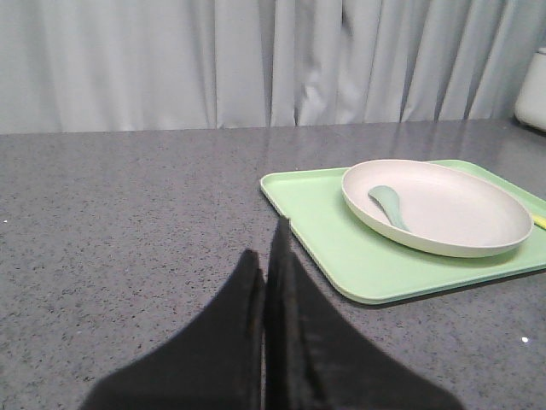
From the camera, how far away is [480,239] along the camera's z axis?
49.5 centimetres

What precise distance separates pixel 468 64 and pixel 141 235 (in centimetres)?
82.2

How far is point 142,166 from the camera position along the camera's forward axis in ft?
1.99

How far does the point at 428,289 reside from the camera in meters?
0.39

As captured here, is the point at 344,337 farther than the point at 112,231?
No

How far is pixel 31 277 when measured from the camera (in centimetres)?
37.6

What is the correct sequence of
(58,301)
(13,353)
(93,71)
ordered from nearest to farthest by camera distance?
1. (13,353)
2. (58,301)
3. (93,71)

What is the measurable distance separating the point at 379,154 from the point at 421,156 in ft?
0.26

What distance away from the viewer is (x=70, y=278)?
1.241 ft

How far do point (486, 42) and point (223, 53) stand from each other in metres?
0.61

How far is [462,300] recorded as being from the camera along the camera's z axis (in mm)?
398

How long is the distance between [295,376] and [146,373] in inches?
0.94

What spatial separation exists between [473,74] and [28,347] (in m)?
0.99

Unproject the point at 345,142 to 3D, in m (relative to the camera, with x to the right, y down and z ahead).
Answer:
(0.136, -0.082, 0.785)

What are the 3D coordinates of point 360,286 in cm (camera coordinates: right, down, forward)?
(8.2, 9.5, 39.6)

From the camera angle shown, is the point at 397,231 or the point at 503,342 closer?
the point at 503,342

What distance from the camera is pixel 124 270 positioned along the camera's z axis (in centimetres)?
39.6

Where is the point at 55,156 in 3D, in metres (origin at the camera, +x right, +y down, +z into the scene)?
(-0.316, -0.042, 0.610)

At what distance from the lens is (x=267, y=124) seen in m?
0.83

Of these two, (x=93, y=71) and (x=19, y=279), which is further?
(x=93, y=71)

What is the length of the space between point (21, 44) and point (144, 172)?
272 millimetres

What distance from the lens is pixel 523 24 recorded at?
941mm

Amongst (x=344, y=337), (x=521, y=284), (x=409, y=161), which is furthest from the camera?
(x=409, y=161)
